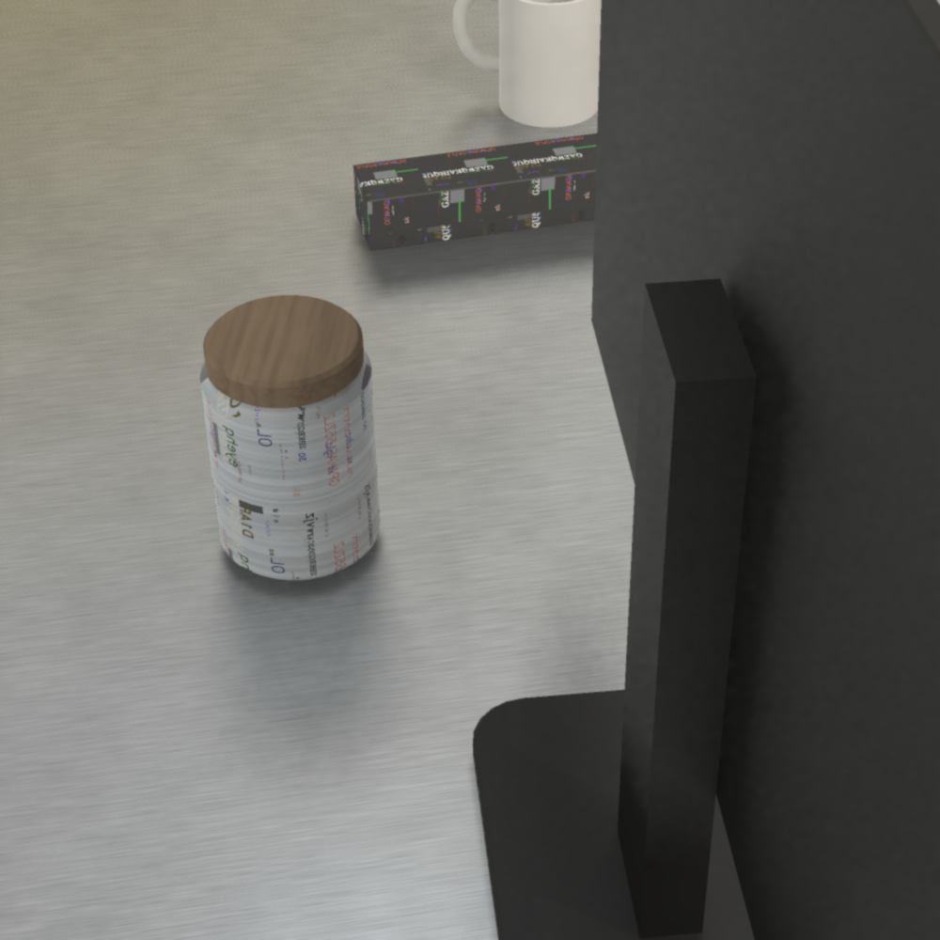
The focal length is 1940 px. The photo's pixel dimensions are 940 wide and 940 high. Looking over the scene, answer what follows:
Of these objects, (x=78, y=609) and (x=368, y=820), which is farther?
(x=78, y=609)

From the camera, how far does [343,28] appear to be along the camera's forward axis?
140.6 centimetres

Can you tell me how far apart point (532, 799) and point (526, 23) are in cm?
60.3

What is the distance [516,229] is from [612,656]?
1.223 feet

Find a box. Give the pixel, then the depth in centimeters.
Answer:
[477,192], 116.4 centimeters

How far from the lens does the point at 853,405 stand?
1.614 ft

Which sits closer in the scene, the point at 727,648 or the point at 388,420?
the point at 727,648

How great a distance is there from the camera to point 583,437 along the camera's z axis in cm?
102.7

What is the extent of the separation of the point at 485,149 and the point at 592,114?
13.3 centimetres

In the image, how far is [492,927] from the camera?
0.78m

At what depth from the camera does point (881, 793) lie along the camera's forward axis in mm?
492

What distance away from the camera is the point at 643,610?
0.69 m

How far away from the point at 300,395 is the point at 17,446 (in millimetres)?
228

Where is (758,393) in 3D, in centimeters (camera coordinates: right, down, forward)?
(8.9, -2.4, 60.0)

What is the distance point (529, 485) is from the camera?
39.23 inches

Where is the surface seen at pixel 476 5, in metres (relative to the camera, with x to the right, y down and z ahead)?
(0.005, -0.343, 1.433)

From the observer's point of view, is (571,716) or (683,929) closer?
(683,929)

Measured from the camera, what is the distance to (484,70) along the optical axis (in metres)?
1.35
